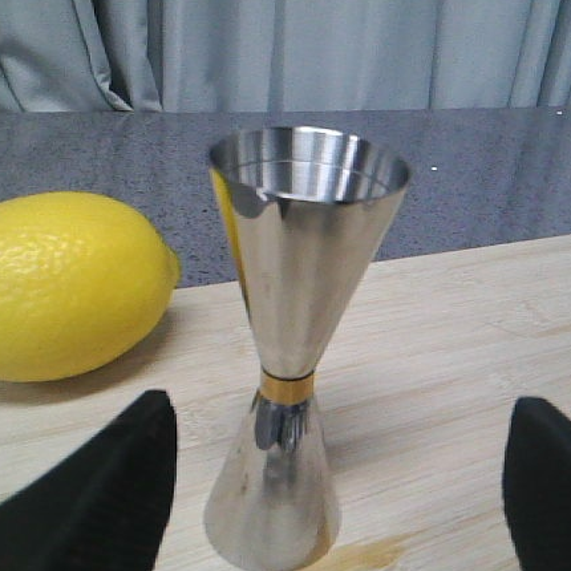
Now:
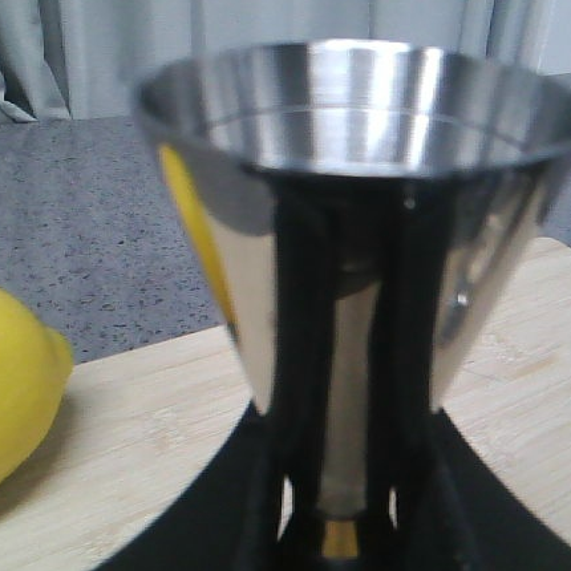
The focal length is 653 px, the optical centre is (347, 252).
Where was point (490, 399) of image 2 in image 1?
[516, 349]
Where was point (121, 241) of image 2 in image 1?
[205, 209]
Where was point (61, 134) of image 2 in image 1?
[154, 123]
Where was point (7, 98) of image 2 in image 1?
[111, 89]
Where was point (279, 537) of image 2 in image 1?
on the gripper
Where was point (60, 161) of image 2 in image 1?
[154, 144]
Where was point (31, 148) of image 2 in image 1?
[129, 132]
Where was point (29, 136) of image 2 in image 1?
[127, 122]
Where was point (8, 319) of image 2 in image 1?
[140, 226]
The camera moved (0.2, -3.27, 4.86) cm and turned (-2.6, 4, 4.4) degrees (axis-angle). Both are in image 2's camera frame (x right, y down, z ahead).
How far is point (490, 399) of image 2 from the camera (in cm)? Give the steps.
In image 1: (516, 349)
Lens distortion: small
With the camera's turn undone = (516, 349) rotated by (2.6, -4, -4.4) degrees = (473, 306)
Disparity in y = 306 − 399 = -93 px
Pixels from centre = 306 − 252 = 54 px
Depth = (focal length × move down − pixels from centre × move ahead) / disparity = (653 × (-3.27) − 54 × 4.86) / (-93) = (-2135.31 − 262.44) / (-93) = -2397.75 / (-93) = 25.8 cm
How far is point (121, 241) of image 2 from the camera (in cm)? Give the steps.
In image 1: (205, 209)
Lens distortion: small
With the camera's turn undone = (205, 209) rotated by (2.6, -4, -4.4) degrees = (152, 191)
Disparity in y = 191 − 241 = -50 px
Pixels from centre = 191 − 252 = -61 px
Depth = (focal length × move down − pixels from centre × move ahead) / disparity = (653 × (-3.27) − (-61) × 4.86) / (-50) = (-2135.31 − (-296.46)) / (-50) = -1838.85 / (-50) = 36.8 cm
